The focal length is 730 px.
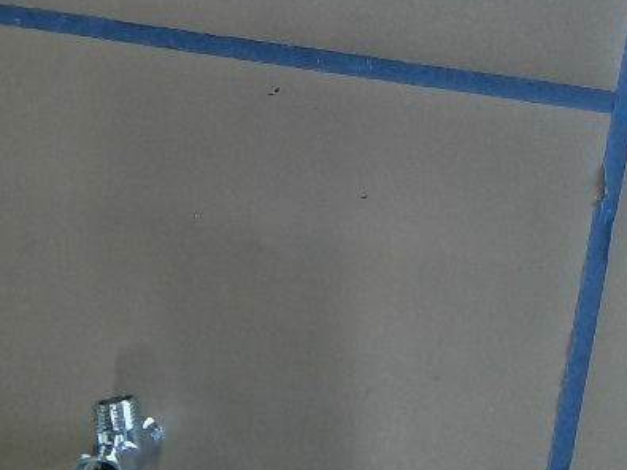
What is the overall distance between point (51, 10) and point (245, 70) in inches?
3.87

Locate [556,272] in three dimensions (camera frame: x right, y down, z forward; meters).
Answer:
(0.113, 0.017, 0.338)

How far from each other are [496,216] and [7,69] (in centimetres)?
24.5

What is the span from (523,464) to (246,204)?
0.588 ft

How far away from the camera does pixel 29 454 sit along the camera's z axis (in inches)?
14.68

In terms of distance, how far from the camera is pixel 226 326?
1.171 ft

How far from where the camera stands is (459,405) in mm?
348

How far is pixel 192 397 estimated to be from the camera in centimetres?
36.2

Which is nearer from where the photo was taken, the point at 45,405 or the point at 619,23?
the point at 619,23

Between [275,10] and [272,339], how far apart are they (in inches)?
6.14

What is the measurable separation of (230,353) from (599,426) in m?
0.177

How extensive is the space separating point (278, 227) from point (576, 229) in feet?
0.455

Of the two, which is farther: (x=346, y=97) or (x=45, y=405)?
(x=45, y=405)

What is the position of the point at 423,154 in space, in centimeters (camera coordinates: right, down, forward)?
(5.1, -3.7, 34.0)

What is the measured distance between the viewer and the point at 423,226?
0.343 metres

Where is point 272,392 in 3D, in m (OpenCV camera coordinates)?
(-0.020, 0.076, 0.357)

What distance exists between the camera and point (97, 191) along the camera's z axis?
358mm

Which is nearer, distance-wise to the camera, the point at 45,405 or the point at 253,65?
the point at 253,65

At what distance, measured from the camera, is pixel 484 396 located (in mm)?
347

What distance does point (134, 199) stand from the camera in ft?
1.168

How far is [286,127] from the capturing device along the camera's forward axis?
346 millimetres
